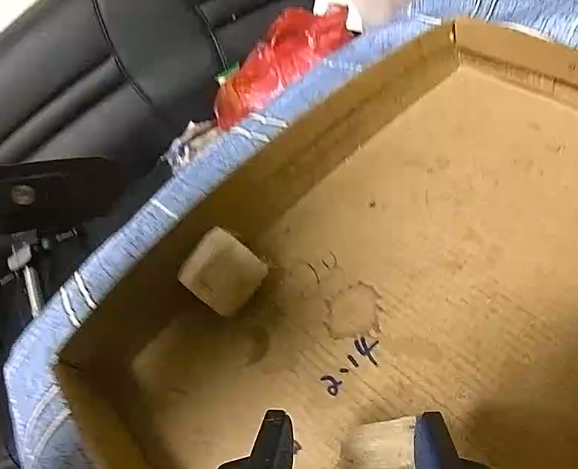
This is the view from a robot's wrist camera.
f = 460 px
what is distance of the spot at pixel (218,164) to the camera
No need to be exact. Don't use digits.
Answer: twenty-eight centimetres
Is the cardboard box at pixel (506,238) more in the foreground than the spot at pixel (559,449)? Write 1 for yes and 0 for no.
Answer: 0
The spot at pixel (10,122) is how far from the camera? No need to be exact. Don't use digits.
Answer: eighty-eight centimetres
How distant is the spot at pixel (551,140) from the cardboard box at pixel (506,238)? No need to be exact. Don't use digits.
Answer: seven centimetres
